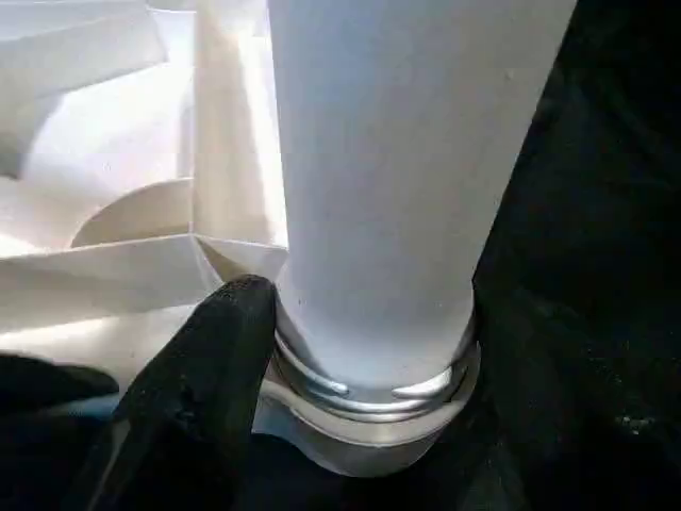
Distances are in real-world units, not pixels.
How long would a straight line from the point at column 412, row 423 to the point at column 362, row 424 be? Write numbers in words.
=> One centimetre
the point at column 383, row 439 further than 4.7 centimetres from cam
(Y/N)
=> Y
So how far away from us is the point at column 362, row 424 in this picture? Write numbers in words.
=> Nine centimetres
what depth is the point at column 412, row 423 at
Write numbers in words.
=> Nine centimetres
